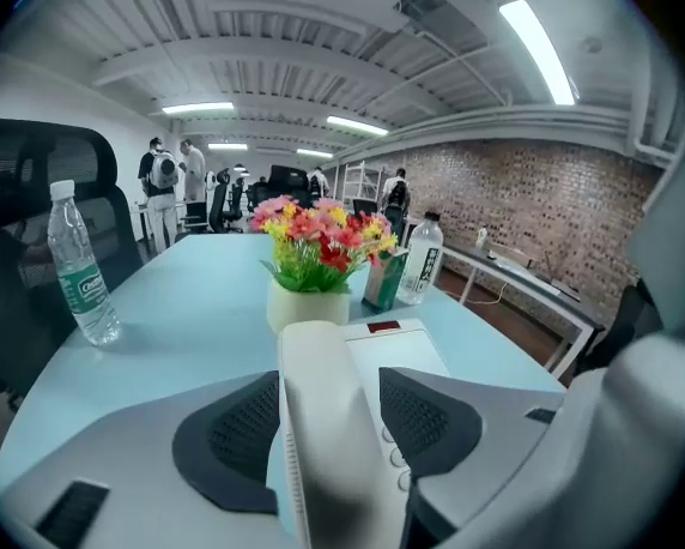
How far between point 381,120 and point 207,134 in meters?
4.346

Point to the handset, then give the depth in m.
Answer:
(316,370), 0.113 m

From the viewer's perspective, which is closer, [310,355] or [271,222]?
[310,355]

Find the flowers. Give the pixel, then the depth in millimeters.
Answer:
(310, 234), 159 millimeters

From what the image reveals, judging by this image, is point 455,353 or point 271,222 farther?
point 455,353

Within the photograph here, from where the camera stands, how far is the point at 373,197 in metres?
4.635

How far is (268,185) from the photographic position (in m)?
1.080

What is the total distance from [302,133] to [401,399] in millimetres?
5708

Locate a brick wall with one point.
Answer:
(526, 204)

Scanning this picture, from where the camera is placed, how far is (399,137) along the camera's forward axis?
10.794 ft

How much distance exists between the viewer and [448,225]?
9.820ft

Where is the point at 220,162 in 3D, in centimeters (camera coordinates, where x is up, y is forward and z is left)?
(310.5, 390.9, 327.3)

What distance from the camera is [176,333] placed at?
19.4cm

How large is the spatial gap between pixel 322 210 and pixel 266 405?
16.2 cm

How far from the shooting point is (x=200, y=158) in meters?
1.612

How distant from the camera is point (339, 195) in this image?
5212 millimetres

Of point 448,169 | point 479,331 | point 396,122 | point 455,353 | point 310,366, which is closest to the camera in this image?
point 310,366

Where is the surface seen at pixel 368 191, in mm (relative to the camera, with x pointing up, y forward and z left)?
(2273, 4687, -712)

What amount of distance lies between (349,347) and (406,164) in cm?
459.1

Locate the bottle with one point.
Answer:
(77, 275)

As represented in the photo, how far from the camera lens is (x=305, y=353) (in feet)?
0.410
